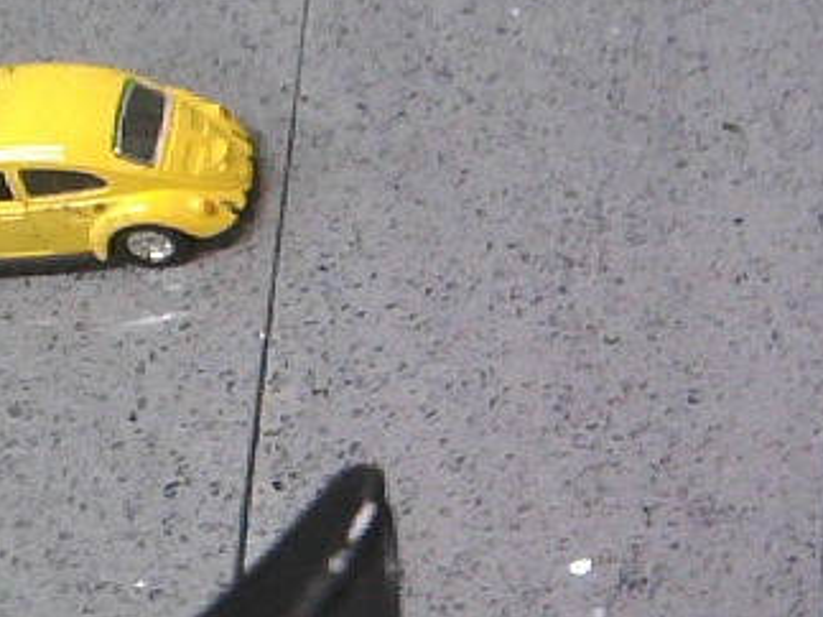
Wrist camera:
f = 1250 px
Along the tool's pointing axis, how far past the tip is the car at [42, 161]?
Roughly 18.7 cm
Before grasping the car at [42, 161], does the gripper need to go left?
Yes
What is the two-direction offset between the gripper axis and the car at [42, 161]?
Left: 13.7 cm, down: 2.6 cm
